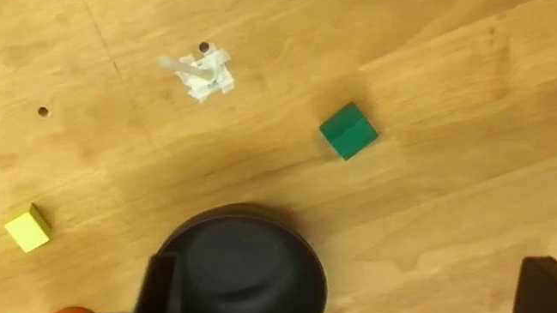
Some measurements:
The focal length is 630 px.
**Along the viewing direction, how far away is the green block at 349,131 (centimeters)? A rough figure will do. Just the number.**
55

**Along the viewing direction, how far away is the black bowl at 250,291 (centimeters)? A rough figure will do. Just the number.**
65

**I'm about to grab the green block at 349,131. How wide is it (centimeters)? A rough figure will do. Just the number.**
4

